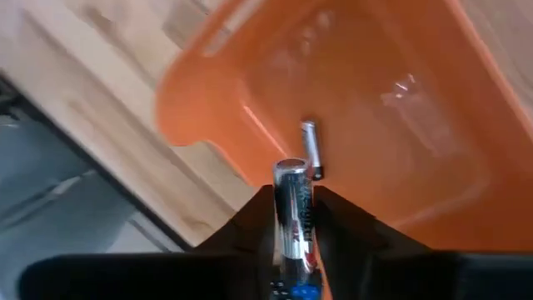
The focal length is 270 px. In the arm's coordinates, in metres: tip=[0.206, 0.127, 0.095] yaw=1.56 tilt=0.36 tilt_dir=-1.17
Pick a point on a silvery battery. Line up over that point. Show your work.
Silvery battery: at (293, 204)
Going straight down, the gripper lands at: (297, 196)
Error right in the picture ~ 0.001 m
Error up in the picture ~ 0.007 m (as if seen from straight overhead; perspective puts the point's pixel below the landing spot)
Picture right, in the arm's axes = (cos(yaw), sin(yaw)) = (cos(1.56), sin(1.56)) = (0.011, 1.000)
Picture up, in the arm's axes = (-sin(yaw), cos(yaw)) = (-1.000, 0.011)
Move = error right * picture right + error up * picture up = 0.001 * (0.011, 1.000) + 0.007 * (-1.000, 0.011) = (-0.007, 0.001) m
Target = tip + move = (0.206, 0.127) + (-0.007, 0.001) = (0.199, 0.128) m
Distance to move = sqrt((-0.007)**2 + 0.001**2) = 0.007 m
Lined up to begin with (within 0.02 m)? 0.007 < 0.02, so yes
